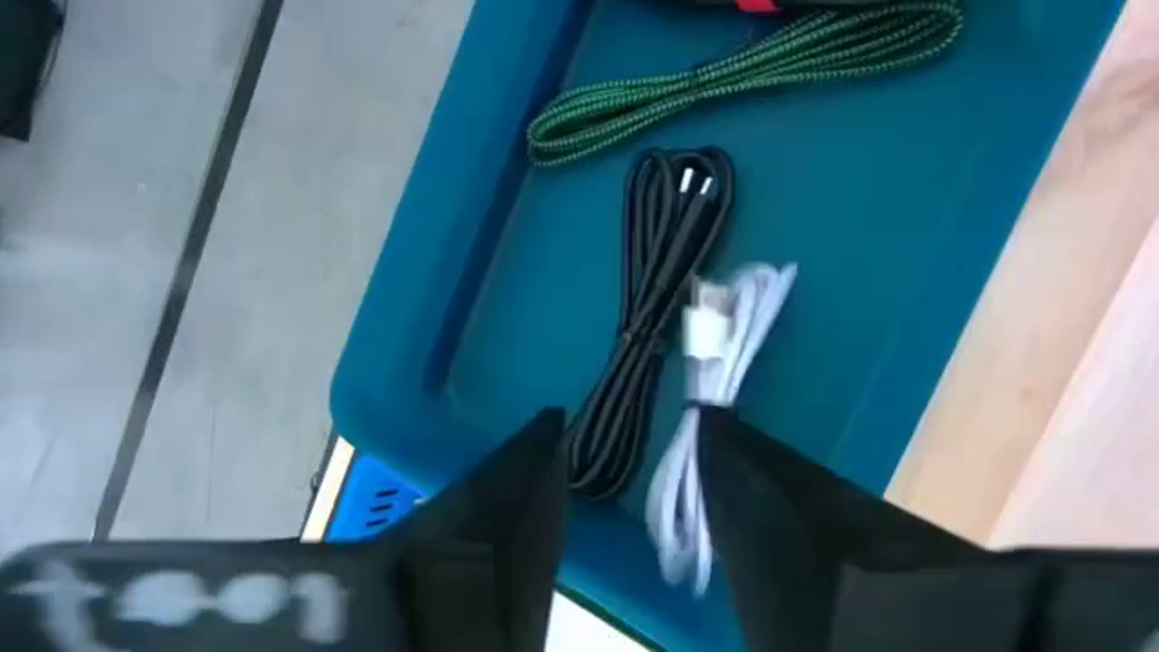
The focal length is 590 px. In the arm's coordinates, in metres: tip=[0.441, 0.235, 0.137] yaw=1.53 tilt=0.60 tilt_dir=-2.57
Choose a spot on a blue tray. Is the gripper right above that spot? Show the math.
Blue tray: at (453, 272)
Where the gripper would land: (733, 420)
Gap right in the image ≈ -0.113 m
Gap up in the image ≈ 0.063 m
Image right, in the arm's axes = (cos(yaw), sin(yaw)) = (cos(1.53), sin(1.53)) = (0.041, 0.999)
Image up, in the arm's axes = (-sin(yaw), cos(yaw)) = (-0.999, 0.041)
Move = gap right × image right + gap up × image up = -0.113 × (0.041, 0.999) + 0.063 × (-0.999, 0.041) = (-0.068, -0.110) m
Target = tip + move = (0.441, 0.235) + (-0.068, -0.110) = (0.373, 0.125) m
Length of the move = √((-0.068)² + (-0.110)²) = 0.129 m
Lined up (within 0.02 m)? 0.129 ≥ 0.02, so no
